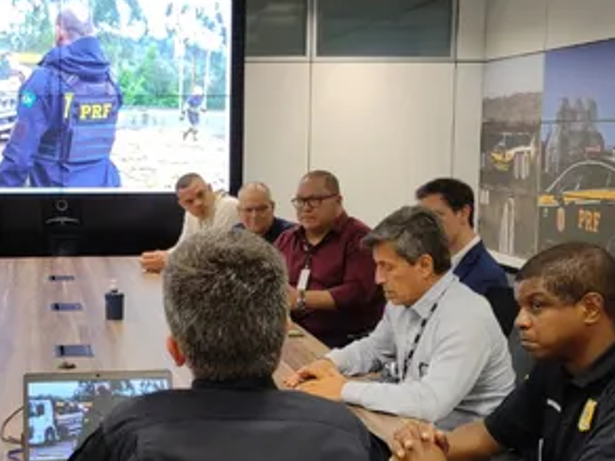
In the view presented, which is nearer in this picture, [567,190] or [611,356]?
[611,356]

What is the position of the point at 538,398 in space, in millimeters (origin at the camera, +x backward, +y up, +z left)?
(-2360, -377, -503)

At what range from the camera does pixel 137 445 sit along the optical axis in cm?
147

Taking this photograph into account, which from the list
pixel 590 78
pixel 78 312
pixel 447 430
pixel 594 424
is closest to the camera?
pixel 594 424

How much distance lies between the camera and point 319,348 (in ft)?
11.6

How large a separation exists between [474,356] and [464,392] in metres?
0.09

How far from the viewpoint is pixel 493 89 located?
353 inches

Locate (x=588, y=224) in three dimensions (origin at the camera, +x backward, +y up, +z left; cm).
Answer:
(-731, 4, -187)

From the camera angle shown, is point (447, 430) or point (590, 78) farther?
point (590, 78)

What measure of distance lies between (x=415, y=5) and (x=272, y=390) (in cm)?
790

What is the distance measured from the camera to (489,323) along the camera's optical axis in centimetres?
273

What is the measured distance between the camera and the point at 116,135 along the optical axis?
26.2 ft

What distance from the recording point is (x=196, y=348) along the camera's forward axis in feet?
5.34

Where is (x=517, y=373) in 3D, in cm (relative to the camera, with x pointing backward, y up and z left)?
(-323, -44, -63)

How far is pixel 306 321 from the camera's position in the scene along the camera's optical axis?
454 cm

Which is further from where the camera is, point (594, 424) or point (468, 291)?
point (468, 291)

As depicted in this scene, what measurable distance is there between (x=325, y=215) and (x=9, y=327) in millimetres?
1547

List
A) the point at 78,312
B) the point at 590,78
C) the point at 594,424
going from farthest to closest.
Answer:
the point at 590,78, the point at 78,312, the point at 594,424

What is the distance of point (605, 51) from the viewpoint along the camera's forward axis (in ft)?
23.4

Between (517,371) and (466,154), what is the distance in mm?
6206

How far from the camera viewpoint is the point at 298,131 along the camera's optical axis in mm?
9001

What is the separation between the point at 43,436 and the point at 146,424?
2.30 ft

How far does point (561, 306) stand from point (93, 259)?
4161mm
